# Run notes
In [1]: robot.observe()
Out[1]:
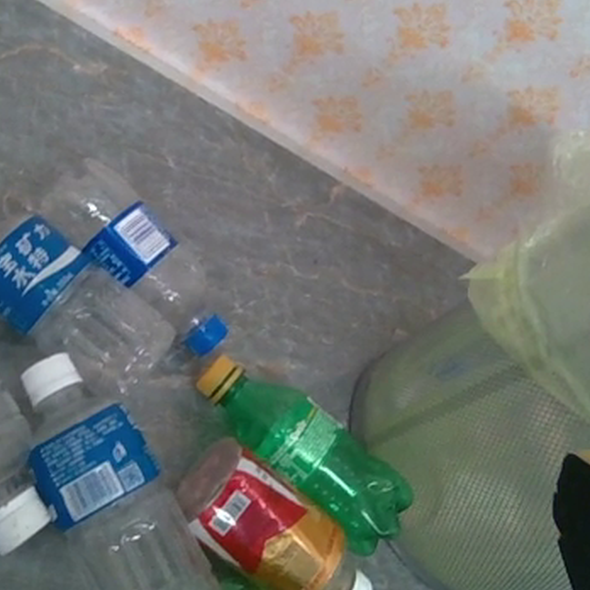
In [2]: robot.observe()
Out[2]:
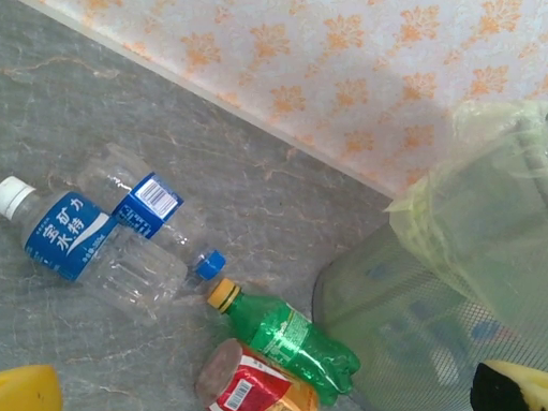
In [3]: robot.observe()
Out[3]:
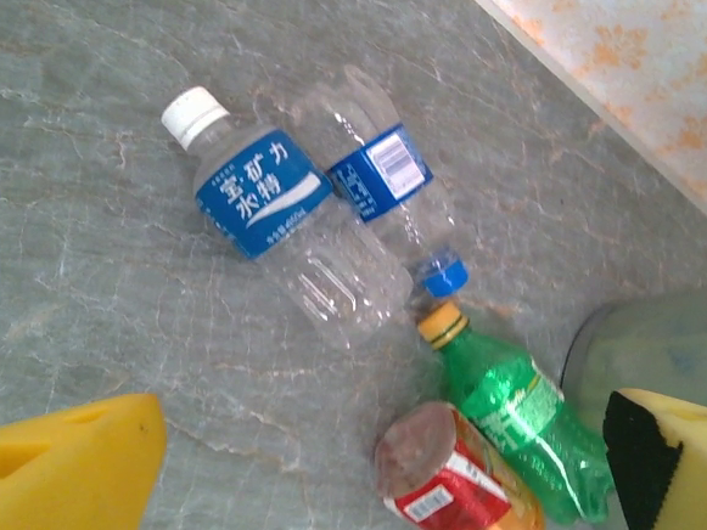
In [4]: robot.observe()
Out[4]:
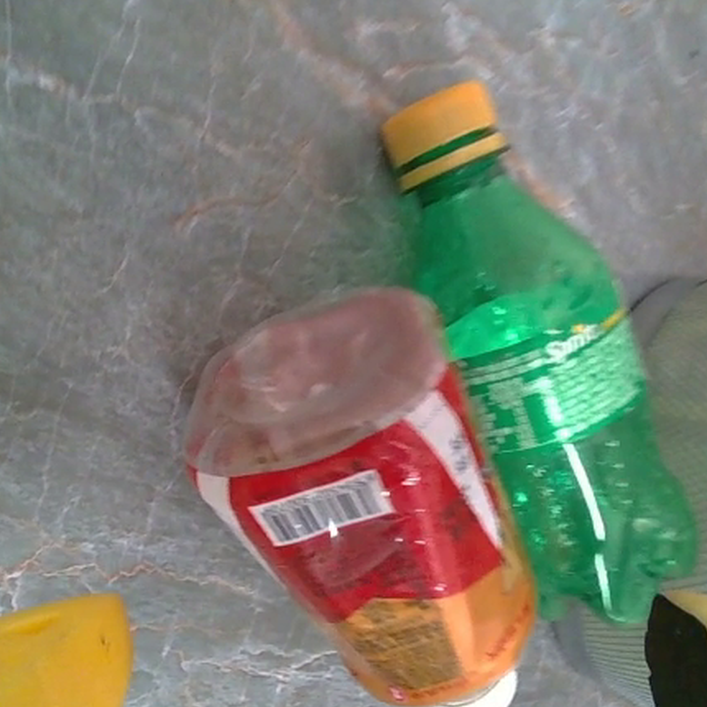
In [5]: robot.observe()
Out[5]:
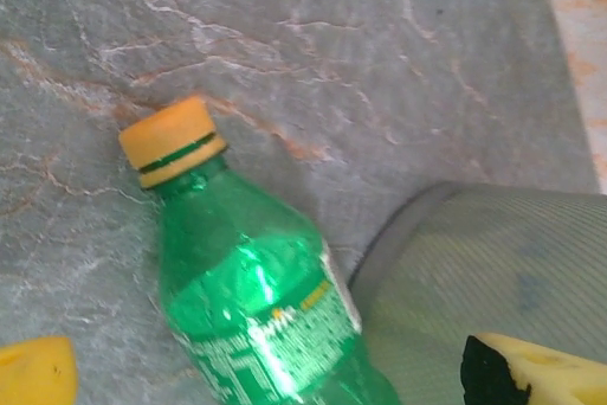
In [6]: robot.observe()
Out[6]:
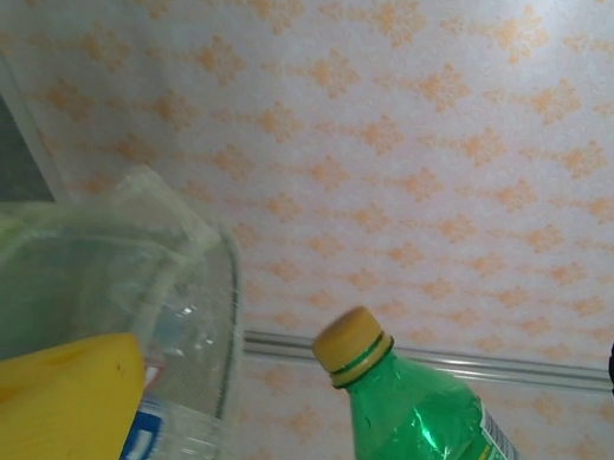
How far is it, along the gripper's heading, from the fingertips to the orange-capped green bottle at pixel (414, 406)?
about 6.0 cm

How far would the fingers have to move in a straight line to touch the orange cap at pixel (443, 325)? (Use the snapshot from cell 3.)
about 22.0 cm

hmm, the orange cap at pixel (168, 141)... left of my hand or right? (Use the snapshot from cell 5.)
left

